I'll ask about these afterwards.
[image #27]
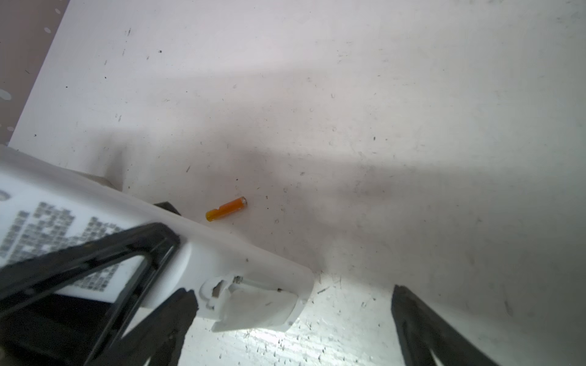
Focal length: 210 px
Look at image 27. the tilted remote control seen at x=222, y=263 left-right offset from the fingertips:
3.9 cm left
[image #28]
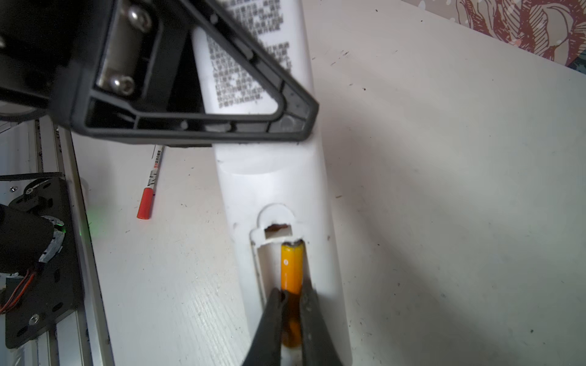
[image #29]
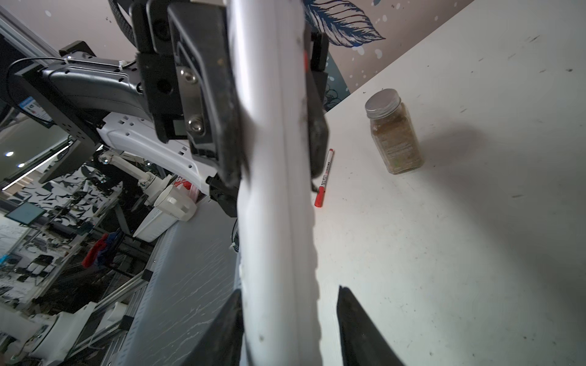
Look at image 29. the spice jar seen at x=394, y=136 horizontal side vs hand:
Right
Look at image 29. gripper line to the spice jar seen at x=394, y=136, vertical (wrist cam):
1.1 cm up
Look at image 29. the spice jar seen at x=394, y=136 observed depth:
27.8 cm
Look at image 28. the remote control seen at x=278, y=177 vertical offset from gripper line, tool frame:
5.0 cm up
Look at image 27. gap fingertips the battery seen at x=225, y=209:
12.8 cm
